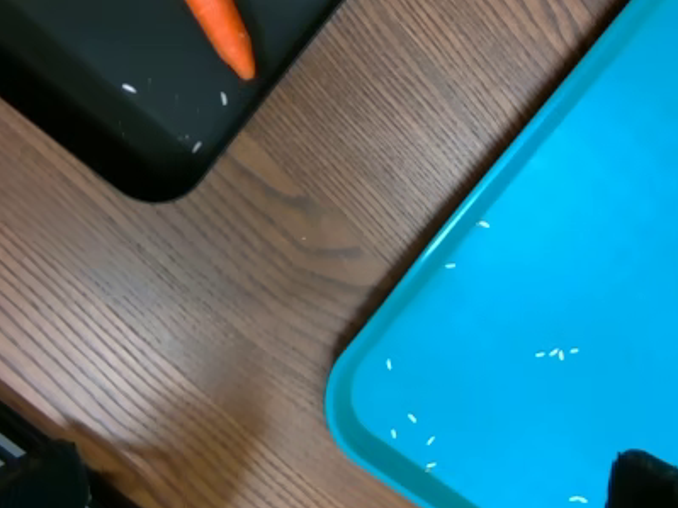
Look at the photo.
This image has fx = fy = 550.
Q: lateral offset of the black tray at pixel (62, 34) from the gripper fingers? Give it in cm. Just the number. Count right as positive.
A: -13.5
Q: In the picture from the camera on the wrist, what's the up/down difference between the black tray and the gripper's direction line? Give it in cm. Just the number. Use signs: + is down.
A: -6.1
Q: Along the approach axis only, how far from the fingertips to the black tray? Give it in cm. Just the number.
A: 21.2
